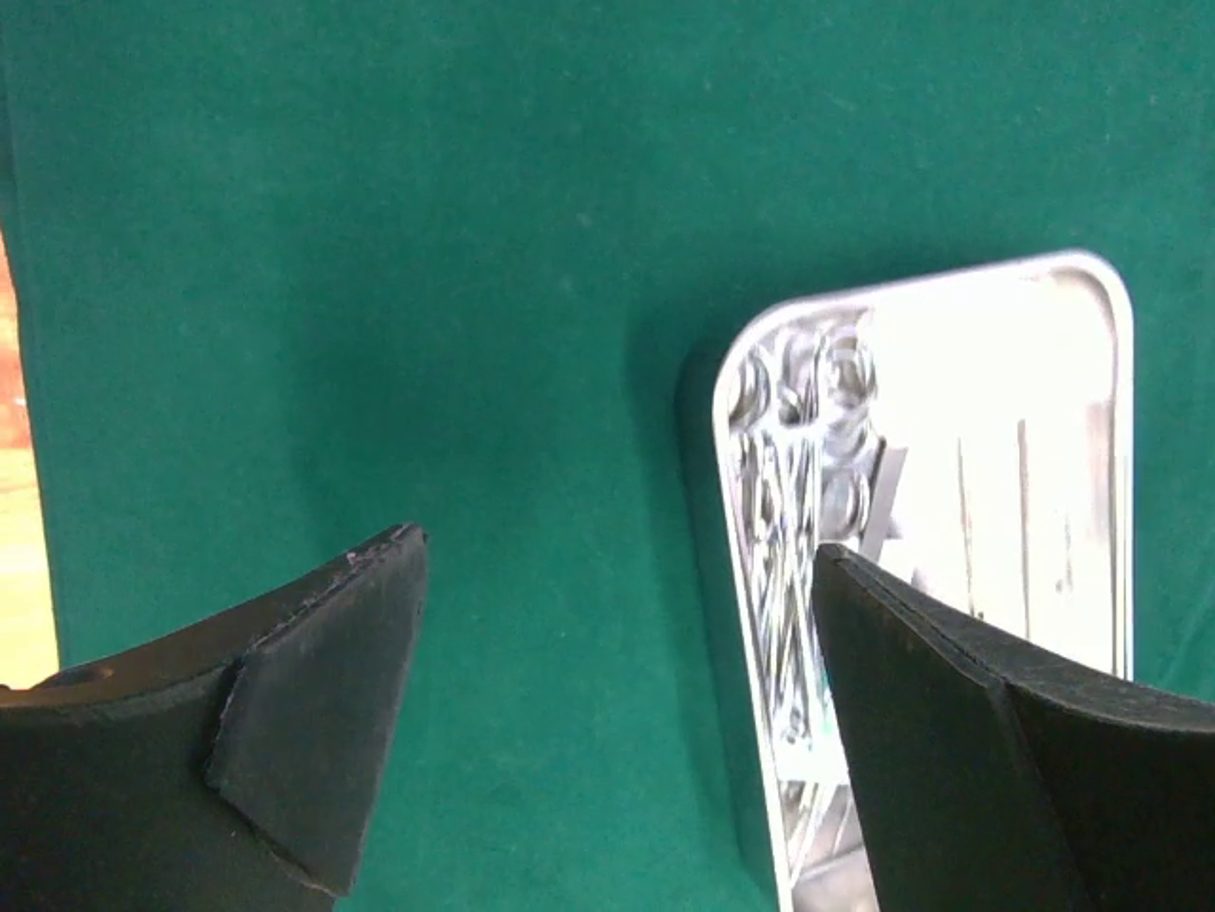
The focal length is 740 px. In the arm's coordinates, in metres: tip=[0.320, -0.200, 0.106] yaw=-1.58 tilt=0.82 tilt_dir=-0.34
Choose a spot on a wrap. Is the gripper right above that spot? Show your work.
Wrap: pixel (378, 266)
Where the gripper would land: (525, 491)
Error right in the picture ≈ -0.043 m
Error up in the picture ≈ 0.066 m
Picture right, in the arm's axes = (cos(yaw), sin(yaw)) = (cos(-1.58), sin(-1.58)) = (-0.009, -1.000)
Picture up, in the arm's axes = (-sin(yaw), cos(yaw)) = (1.000, -0.009)
Move = error right × picture right + error up × picture up = -0.043 × (-0.009, -1.000) + 0.066 × (1.000, -0.009) = (0.066, 0.042) m
New position = tip + move = (0.320, -0.200) + (0.066, 0.042) = (0.386, -0.158) m
Distance to move = √(0.066² + 0.042²) = 0.078 m
Lined up (within 0.02 m)? 0.078 ≥ 0.02, so no
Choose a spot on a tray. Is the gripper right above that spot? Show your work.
Tray: pixel (1014, 447)
Where the gripper would land: (525, 491)
Error right in the picture ≈ 0.201 m
Error up in the picture ≈ 0.012 m
Picture right, in the arm's axes = (cos(yaw), sin(yaw)) = (cos(-1.58), sin(-1.58)) = (-0.009, -1.000)
Picture up, in the arm's axes = (-sin(yaw), cos(yaw)) = (1.000, -0.009)
Move = error right × picture right + error up × picture up = 0.201 × (-0.009, -1.000) + 0.012 × (1.000, -0.009) = (0.010, -0.201) m
New position = tip + move = (0.320, -0.200) + (0.010, -0.201) = (0.330, -0.401) m
Distance to move = √(0.010² + (-0.201)²) = 0.201 m
Lined up (within 0.02 m)? 0.201 ≥ 0.02, so no
